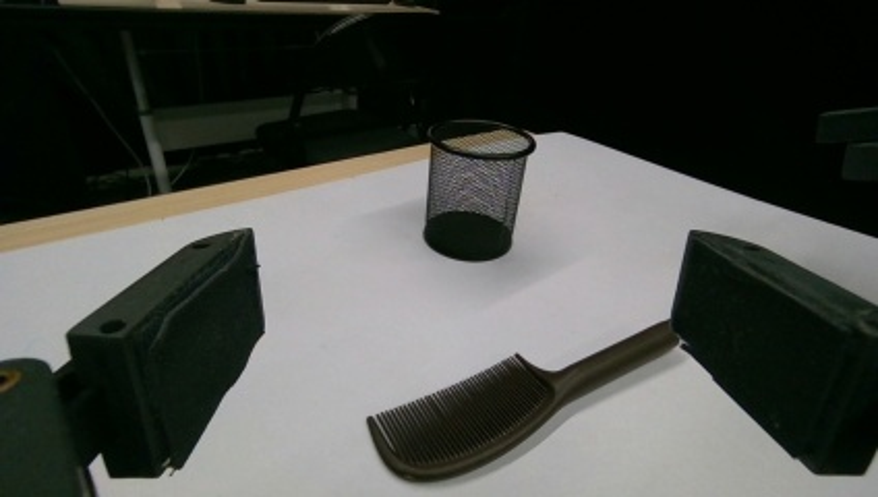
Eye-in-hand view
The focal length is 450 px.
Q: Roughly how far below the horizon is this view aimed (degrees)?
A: 32
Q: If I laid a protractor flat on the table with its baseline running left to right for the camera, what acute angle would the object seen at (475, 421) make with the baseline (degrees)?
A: 29
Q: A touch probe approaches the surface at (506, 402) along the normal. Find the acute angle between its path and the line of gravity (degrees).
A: 9
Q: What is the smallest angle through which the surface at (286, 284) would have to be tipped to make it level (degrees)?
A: 0
